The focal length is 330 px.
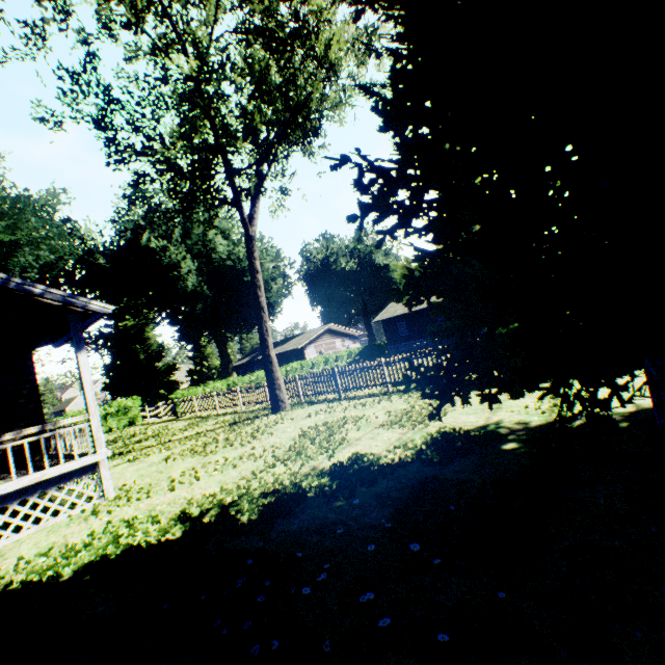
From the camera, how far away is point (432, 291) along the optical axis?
4.43 metres

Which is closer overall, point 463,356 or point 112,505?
point 463,356

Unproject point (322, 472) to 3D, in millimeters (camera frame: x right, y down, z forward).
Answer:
(-180, 2543, 6051)

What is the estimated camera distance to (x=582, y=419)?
5.77 m

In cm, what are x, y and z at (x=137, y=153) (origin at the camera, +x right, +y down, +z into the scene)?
(-704, -648, 1202)

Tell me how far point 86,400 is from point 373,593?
8.02 metres

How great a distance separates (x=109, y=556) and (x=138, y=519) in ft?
4.22

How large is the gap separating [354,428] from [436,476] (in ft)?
14.0

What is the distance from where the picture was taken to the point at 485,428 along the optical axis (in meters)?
6.14

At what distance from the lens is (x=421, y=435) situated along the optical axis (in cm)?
676

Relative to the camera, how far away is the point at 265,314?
15.6m

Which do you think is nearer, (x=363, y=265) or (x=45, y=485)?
(x=45, y=485)

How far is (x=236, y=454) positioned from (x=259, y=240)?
93.4 feet

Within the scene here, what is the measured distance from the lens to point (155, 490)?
760 cm

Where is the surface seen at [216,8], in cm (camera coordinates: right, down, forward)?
(-431, -1203, 1236)

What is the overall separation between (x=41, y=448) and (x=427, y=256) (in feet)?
43.7

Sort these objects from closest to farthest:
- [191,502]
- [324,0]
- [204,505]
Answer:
[204,505]
[191,502]
[324,0]

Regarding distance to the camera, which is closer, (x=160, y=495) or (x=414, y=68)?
(x=414, y=68)

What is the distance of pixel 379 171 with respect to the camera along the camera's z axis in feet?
13.6

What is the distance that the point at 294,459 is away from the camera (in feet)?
24.1

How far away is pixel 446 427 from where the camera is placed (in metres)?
7.06

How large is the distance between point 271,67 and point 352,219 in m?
16.8

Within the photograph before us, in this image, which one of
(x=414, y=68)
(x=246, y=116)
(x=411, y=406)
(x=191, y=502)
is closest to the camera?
(x=414, y=68)
